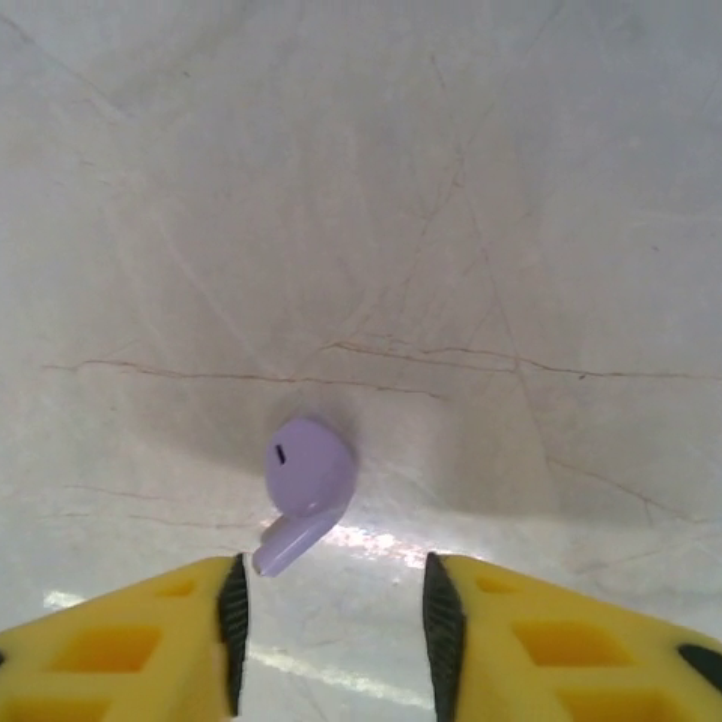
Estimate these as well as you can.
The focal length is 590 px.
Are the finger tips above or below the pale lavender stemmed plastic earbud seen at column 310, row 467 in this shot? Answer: below
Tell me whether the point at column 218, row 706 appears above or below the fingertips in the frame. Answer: below
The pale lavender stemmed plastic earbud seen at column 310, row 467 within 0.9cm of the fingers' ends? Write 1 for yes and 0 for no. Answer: 0
